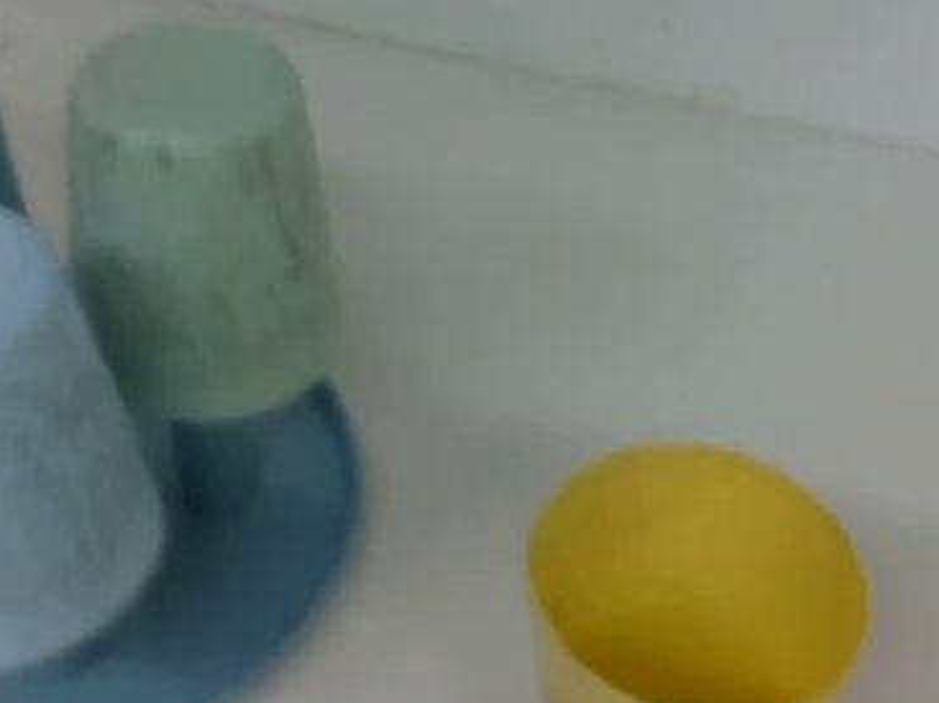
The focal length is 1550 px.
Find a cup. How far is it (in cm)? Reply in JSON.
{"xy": [702, 589], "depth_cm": 39.5}
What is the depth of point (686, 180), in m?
0.599
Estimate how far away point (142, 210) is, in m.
0.384
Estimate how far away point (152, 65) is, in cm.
38.6
